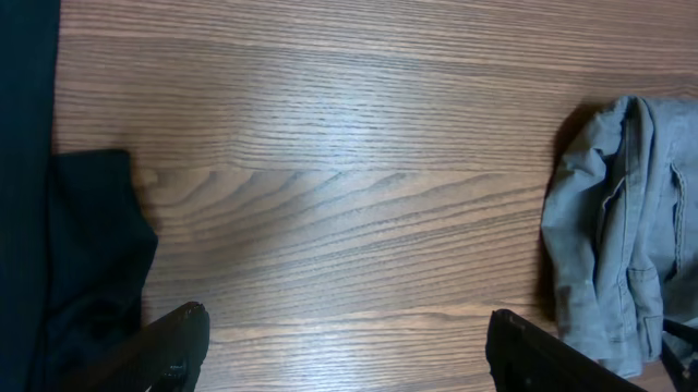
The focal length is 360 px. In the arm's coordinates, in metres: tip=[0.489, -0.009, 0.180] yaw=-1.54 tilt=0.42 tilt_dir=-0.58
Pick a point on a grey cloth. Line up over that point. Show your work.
Grey cloth: pixel (618, 224)
Going straight down, the gripper lands at: (289, 212)
Offset right in the image ≈ 0.271 m
Offset up in the image ≈ -0.011 m
Image right, in the arm's axes = (cos(yaw), sin(yaw)) = (cos(-1.54), sin(-1.54)) = (0.031, -1.000)
Image up, in the arm's axes = (-sin(yaw), cos(yaw)) = (1.000, 0.031)
Move = offset right × image right + offset up × image up = 0.271 × (0.031, -1.000) + (-0.011) × (1.000, 0.031) = (-0.003, -0.271) m
Target = tip + move = (0.489, -0.009) + (-0.003, -0.271) = (0.486, -0.280) m
Length of the move = √((-0.003)² + (-0.271)²) = 0.271 m
Already lined up (within 0.02 m)? 0.271 ≥ 0.02, so no
